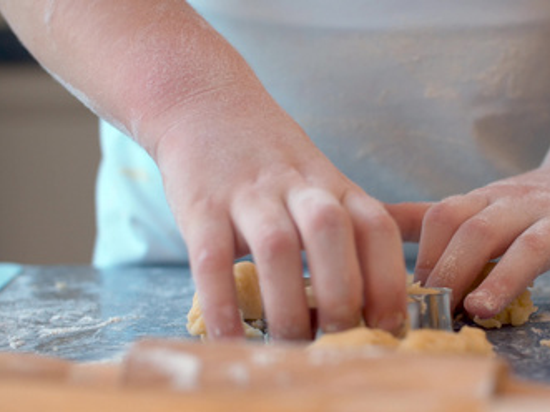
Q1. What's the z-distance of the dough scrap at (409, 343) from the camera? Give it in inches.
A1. About 23.2 inches from the camera.

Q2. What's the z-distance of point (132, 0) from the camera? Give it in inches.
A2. About 29.0 inches from the camera.

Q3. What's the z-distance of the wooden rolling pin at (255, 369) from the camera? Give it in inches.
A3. About 19.9 inches from the camera.

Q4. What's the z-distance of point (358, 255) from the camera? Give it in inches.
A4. About 24.7 inches from the camera.

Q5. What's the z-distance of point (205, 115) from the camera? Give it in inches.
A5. About 27.2 inches from the camera.

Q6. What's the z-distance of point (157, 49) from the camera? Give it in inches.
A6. About 28.5 inches from the camera.

